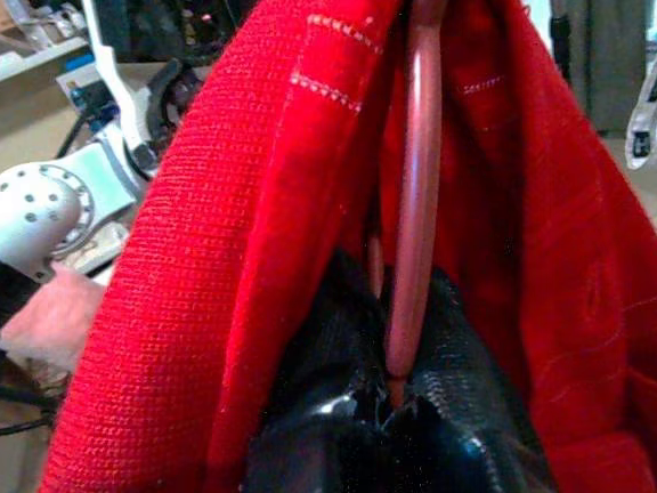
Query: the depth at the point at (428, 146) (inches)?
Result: about 2.5 inches
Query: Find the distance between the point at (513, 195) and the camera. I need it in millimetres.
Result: about 91 millimetres
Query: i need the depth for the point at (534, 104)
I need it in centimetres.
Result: about 8.3 centimetres
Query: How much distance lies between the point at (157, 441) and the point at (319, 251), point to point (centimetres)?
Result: about 3.3 centimetres
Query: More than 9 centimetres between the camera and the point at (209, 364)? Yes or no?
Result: no
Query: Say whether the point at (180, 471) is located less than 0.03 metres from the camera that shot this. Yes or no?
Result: no
